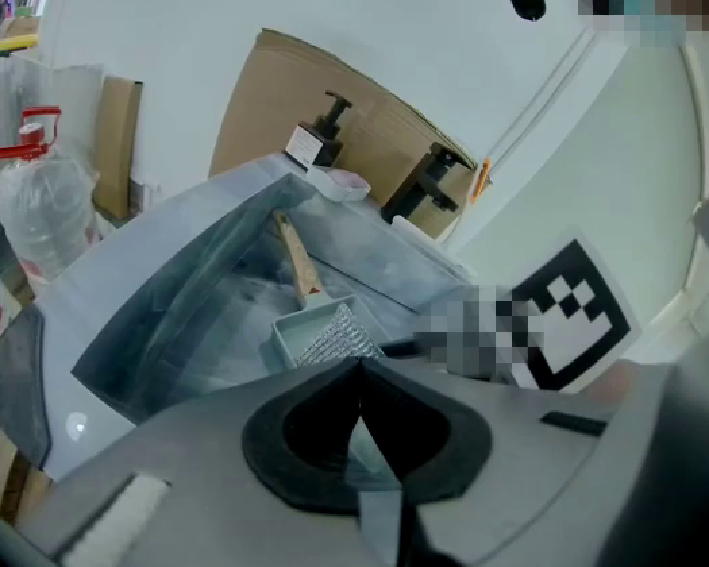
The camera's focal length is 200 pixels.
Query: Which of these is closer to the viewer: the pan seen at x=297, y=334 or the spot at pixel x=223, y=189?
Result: the spot at pixel x=223, y=189
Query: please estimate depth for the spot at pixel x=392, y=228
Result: about 36.8 cm
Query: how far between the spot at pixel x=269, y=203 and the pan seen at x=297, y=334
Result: about 19.7 cm
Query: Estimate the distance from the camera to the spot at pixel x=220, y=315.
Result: about 22.7 cm
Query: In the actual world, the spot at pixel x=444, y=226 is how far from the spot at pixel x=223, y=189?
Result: about 46.9 cm
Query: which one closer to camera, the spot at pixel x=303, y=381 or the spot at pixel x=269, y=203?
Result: the spot at pixel x=303, y=381
